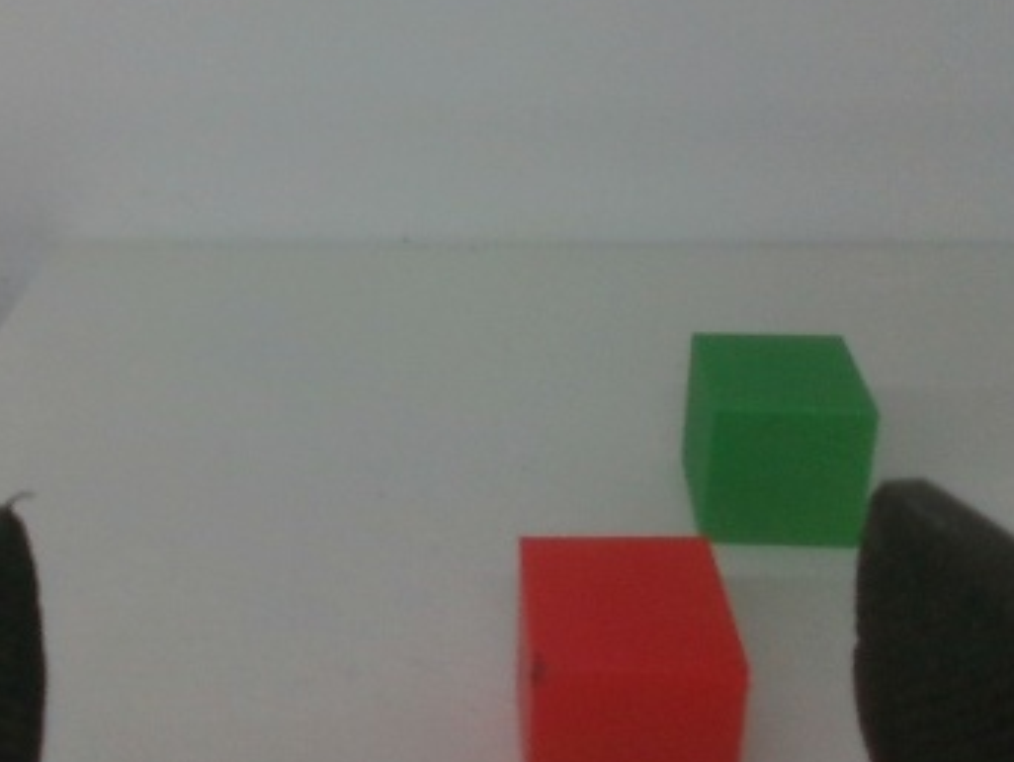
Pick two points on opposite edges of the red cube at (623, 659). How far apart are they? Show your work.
Actual size ≈ 5.1 cm
Edges: (520, 659), (745, 659)
Size in pixels = 745 - 520 = 225 px
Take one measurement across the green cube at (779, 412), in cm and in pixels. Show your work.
Actual size ≈ 6.8 cm
Edges: (779, 336), (779, 544)
Size in pixels = 544 - 336 = 208 px
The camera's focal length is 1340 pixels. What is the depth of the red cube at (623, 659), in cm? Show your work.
Depth = focal length * actual size / size in pixels = 1340 * 5.1 / 225 = 30.4 cm
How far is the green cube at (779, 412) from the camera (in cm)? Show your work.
Depth = focal length * actual size / size in pixels = 1340 * 6.8 / 208 = 43.8 cm
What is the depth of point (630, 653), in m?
0.308
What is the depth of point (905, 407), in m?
0.497
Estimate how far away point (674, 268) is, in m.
0.605
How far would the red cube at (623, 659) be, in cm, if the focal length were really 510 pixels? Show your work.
Depth = focal length * actual size / size in pixels = 510 * 5.1 / 225 = 11.6 cm
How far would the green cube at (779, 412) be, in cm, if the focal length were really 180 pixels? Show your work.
Depth = focal length * actual size / size in pixels = 180 * 6.8 / 208 = 5.9 cm
